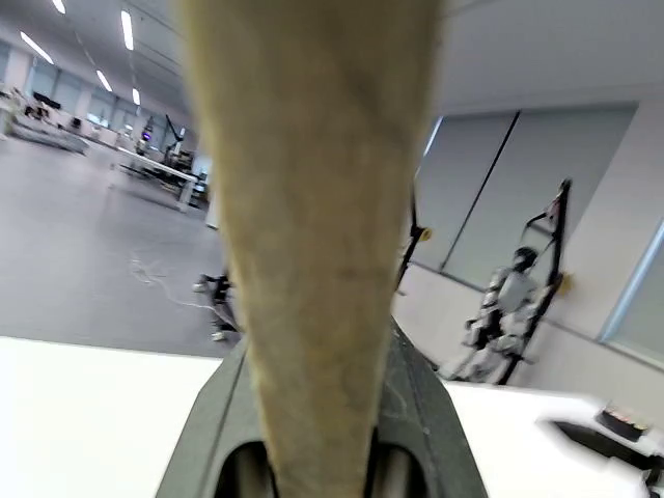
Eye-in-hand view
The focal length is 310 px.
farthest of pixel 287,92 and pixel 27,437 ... pixel 27,437
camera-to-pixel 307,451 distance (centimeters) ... 5.2
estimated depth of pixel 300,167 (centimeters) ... 3.7
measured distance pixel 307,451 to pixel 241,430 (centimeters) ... 1.2
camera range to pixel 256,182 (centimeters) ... 3.8
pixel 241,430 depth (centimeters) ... 5.3
